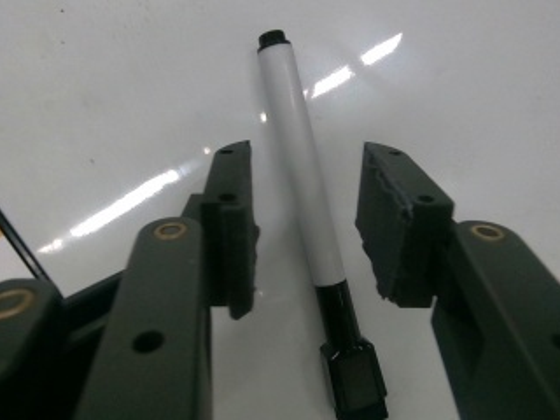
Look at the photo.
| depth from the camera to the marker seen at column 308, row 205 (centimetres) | 11.9 |
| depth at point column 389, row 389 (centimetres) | 12.7 |
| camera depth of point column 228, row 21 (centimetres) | 11.6 |
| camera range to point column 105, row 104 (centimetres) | 11.1 |
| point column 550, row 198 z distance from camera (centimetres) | 13.5 |
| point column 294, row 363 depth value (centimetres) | 12.1 |
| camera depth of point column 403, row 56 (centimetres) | 12.5 |
